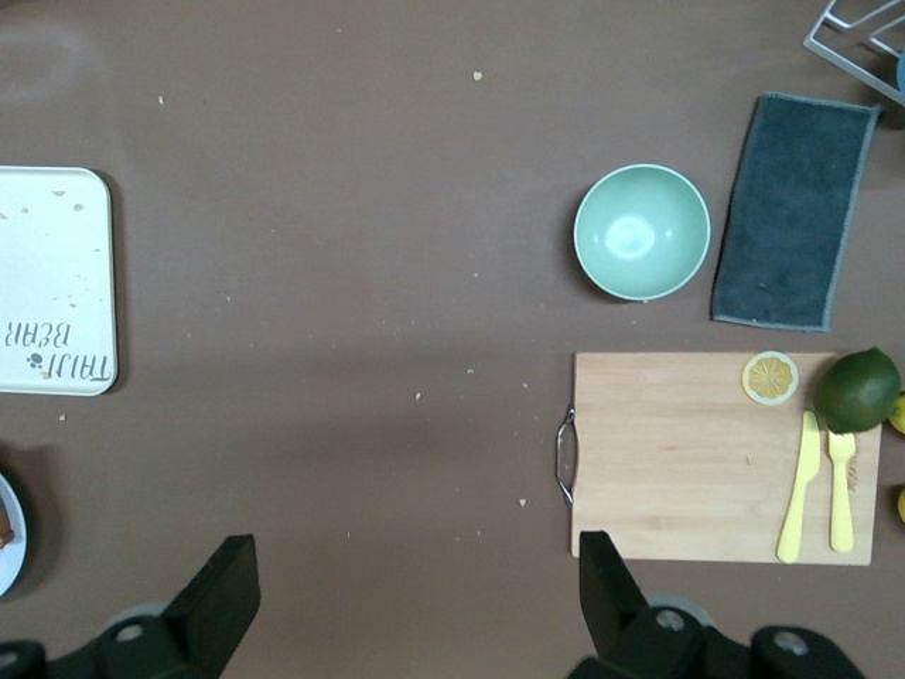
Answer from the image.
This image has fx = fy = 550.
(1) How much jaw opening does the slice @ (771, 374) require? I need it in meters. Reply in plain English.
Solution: For the slice @ (771, 374), the width is 0.058 meters.
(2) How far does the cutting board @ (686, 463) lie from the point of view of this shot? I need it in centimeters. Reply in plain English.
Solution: The cutting board @ (686, 463) has a depth from the camera of 60.3 centimeters.
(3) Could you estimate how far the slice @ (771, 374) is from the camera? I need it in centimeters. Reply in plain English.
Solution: The z-distance from the camera to the slice @ (771, 374) is 58.4 centimeters.
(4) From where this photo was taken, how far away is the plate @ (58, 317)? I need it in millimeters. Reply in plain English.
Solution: The plate @ (58, 317) is at a depth of 650 millimeters.
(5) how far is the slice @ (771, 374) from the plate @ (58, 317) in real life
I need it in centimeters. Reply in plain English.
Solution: The distance from the plate @ (58, 317) to the slice @ (771, 374) is 82.1 centimeters.
